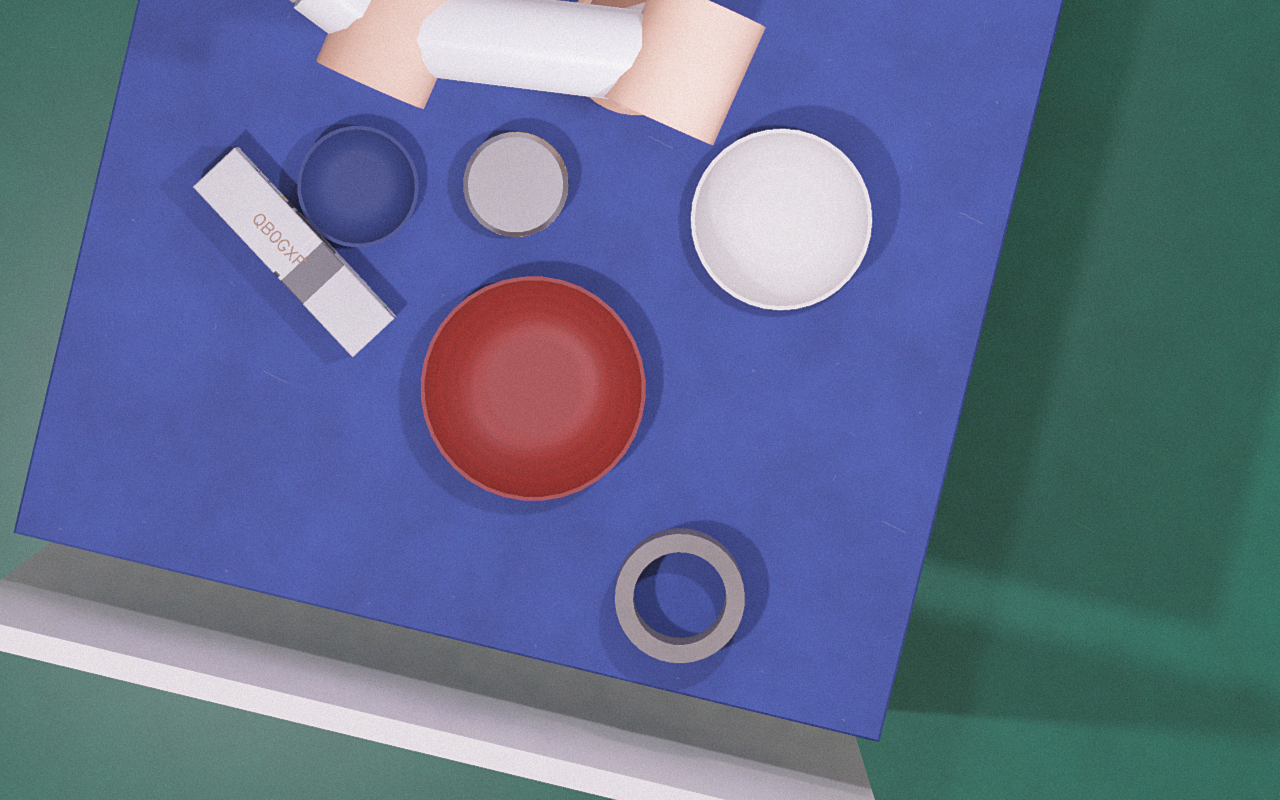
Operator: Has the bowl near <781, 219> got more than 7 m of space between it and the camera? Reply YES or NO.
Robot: NO
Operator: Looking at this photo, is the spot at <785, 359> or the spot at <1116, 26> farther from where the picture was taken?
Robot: The spot at <1116, 26> is further away.
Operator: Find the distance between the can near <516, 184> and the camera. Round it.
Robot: Approximately 3.6 m.
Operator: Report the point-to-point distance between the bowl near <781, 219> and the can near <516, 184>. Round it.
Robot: Straight line: 0.2 m.
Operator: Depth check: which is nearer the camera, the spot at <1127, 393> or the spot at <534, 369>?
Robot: The spot at <534, 369>, by the look of it.
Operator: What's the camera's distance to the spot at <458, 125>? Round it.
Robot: 3.7 m, roughly.
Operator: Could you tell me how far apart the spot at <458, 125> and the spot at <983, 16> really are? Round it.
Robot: ~0.4 m
